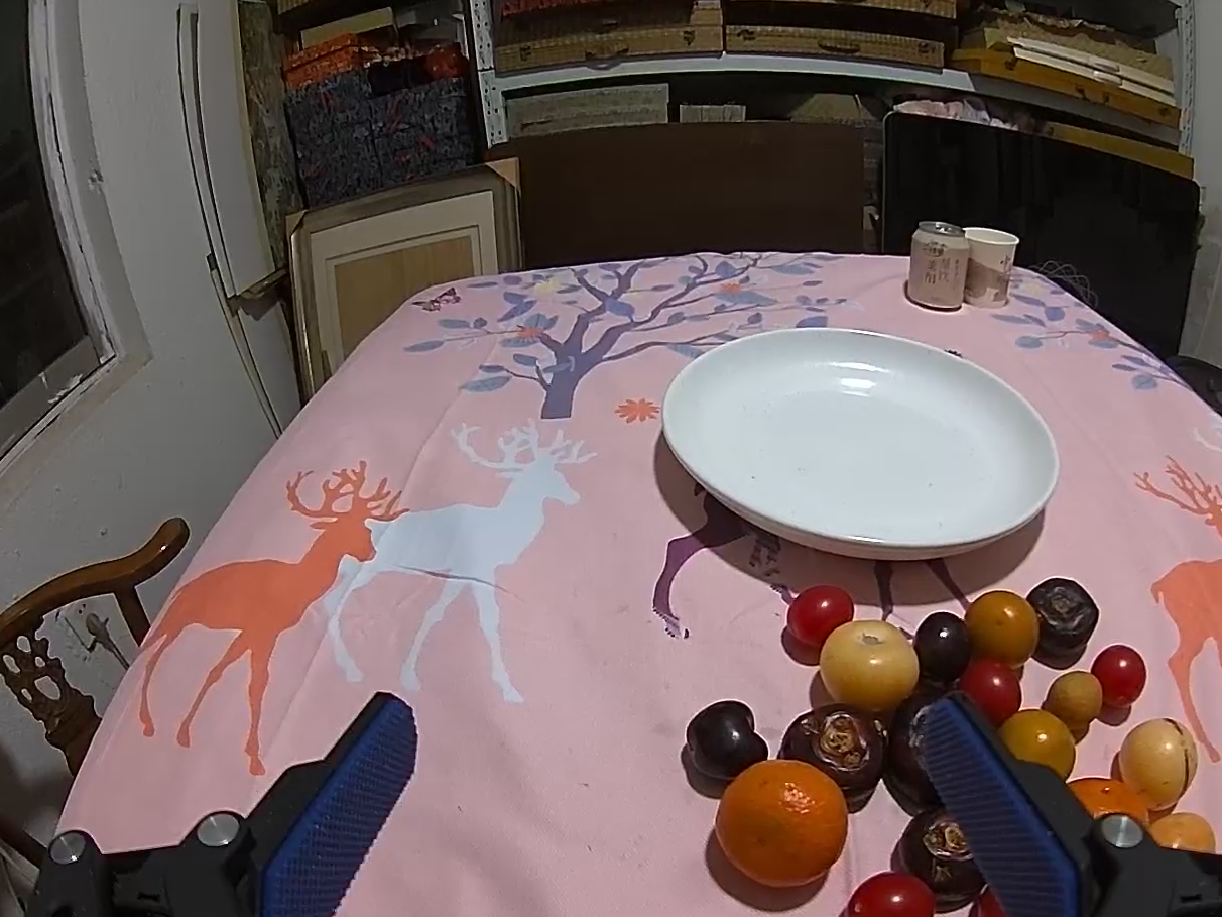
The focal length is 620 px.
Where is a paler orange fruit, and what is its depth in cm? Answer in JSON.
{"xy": [779, 816], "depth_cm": 18.3}
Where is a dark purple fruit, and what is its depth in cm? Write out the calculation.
Pixel: (724, 743)
Opposite edges: (688, 758), (753, 725)
Apparent size = sqrt((753 - 688)^2 + (758 - 725)^2) = 73 px
Actual size: about 2.8 cm
Depth = focal length * actual size / apparent size = 620 * 2.8 / 73 = 23.8 cm
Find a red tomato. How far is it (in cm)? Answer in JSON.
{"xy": [891, 907], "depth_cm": 16.4}
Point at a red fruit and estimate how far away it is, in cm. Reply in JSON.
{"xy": [992, 689], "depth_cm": 22.8}
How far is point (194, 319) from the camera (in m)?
1.09
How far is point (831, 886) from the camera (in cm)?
19.4
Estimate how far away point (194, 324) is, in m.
1.09
